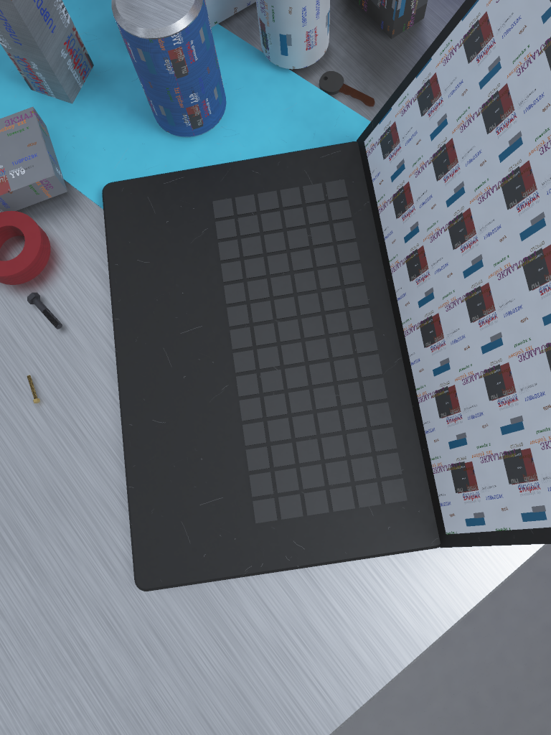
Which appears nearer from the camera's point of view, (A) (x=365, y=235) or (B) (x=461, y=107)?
(B) (x=461, y=107)

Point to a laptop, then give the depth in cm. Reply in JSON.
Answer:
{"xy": [347, 328], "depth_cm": 47.4}

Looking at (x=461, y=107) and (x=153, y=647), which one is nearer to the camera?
(x=461, y=107)

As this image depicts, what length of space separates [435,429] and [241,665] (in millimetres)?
217

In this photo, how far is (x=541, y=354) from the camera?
34.1 cm

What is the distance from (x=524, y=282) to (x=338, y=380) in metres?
0.160

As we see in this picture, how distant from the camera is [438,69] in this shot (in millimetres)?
414

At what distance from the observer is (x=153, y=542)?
1.460 ft

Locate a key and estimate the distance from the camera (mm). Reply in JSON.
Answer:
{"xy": [338, 86], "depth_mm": 540}

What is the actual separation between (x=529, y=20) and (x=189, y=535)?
1.283ft

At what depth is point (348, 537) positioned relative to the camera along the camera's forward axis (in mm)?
437

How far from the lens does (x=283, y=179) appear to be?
51.0 cm

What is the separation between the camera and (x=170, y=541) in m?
0.445

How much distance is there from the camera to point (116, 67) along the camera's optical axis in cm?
56.2

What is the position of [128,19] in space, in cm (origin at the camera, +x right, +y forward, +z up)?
(-10.3, 42.5, 24.2)

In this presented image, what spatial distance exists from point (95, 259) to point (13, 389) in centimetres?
12.7

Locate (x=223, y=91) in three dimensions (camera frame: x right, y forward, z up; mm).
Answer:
(-45, 524, 237)

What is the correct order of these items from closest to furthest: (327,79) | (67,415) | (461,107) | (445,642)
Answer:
(461,107), (67,415), (327,79), (445,642)

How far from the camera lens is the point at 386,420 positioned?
0.455 metres
